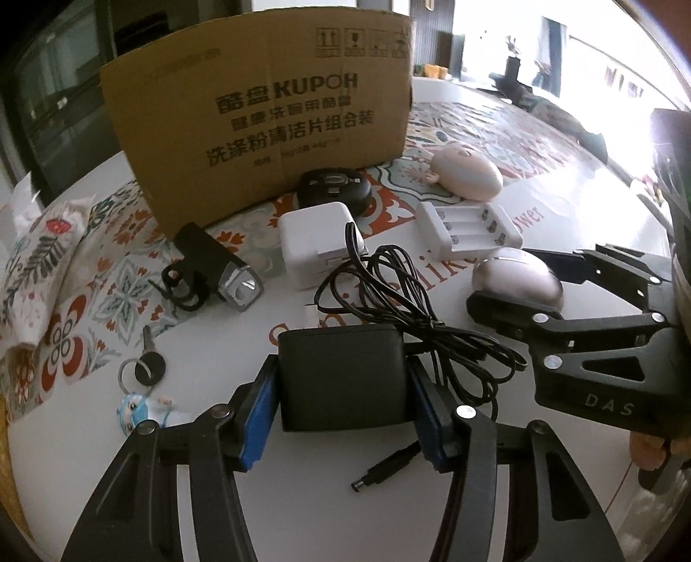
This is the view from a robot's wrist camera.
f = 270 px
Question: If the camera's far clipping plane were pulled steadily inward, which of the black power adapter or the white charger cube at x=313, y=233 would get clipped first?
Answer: the white charger cube

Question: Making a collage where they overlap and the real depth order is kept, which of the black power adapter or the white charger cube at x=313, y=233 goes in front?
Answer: the black power adapter

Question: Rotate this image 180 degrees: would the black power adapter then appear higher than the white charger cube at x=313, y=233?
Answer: yes

